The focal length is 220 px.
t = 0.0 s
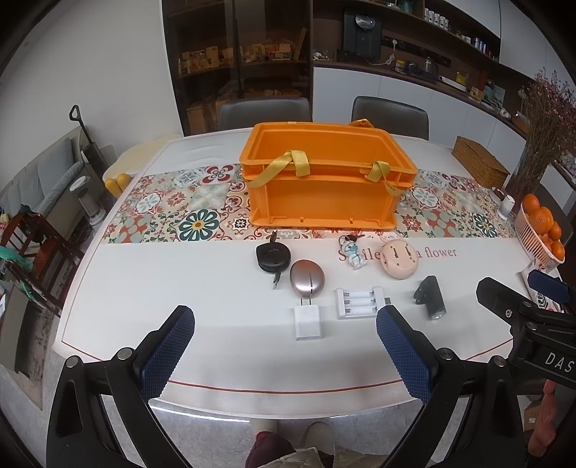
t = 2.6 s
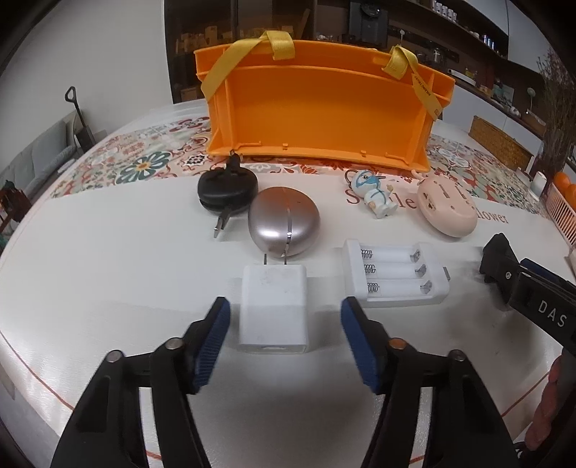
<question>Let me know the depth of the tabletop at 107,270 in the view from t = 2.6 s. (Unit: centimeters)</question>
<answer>Approximately 14.4cm</answer>
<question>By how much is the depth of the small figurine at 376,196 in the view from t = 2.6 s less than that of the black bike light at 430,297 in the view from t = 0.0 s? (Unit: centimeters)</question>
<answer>11.0cm</answer>
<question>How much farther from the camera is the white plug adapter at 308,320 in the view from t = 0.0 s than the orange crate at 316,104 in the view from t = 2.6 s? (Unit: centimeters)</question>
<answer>8.3cm</answer>
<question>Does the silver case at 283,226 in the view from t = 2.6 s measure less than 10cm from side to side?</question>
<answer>Yep</answer>
